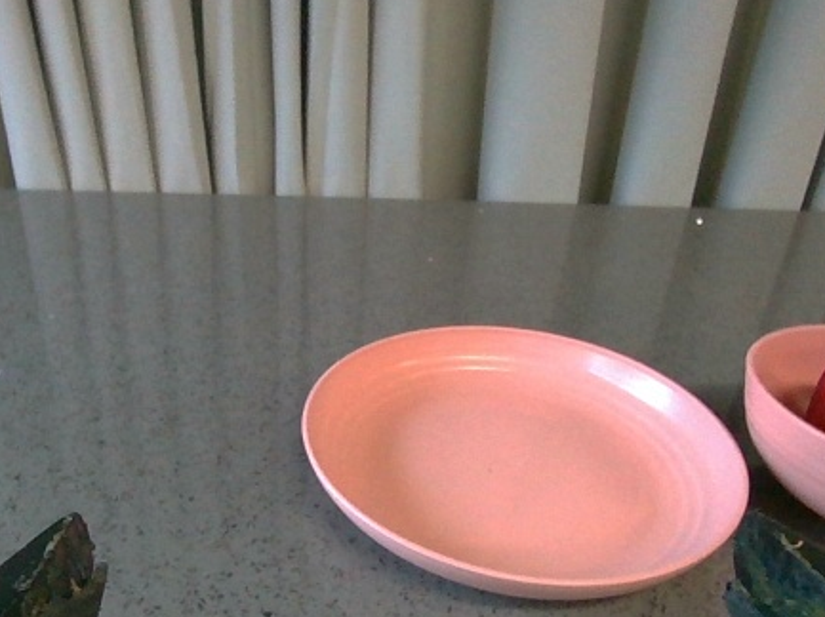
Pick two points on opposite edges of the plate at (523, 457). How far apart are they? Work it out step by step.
Actual size ≈ 18.6 cm
Opposite edges: (301, 419), (745, 508)
Size in the image = √((745 - 301)² + (508 - 419)²) = 453 px
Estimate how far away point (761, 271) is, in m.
0.596
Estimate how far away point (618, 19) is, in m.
0.663
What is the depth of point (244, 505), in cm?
33.8
